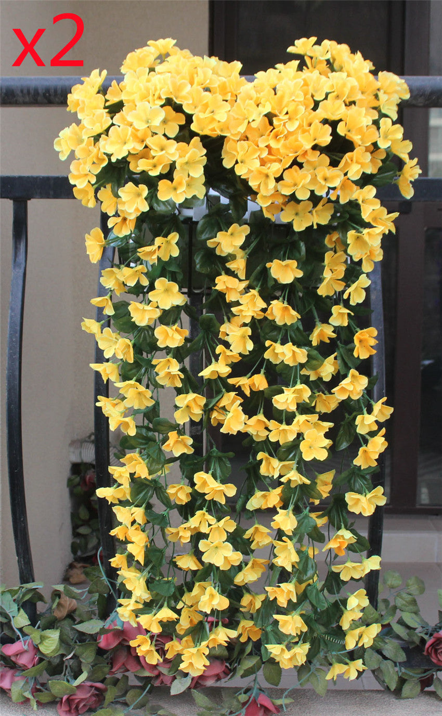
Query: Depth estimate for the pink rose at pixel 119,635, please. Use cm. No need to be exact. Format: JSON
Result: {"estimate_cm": 124}
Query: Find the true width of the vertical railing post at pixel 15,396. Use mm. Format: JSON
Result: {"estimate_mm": 20}
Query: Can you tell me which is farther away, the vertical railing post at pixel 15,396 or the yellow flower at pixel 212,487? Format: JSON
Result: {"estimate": "vertical railing post"}
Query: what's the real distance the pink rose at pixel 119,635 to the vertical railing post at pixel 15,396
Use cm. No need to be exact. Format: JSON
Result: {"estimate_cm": 35}
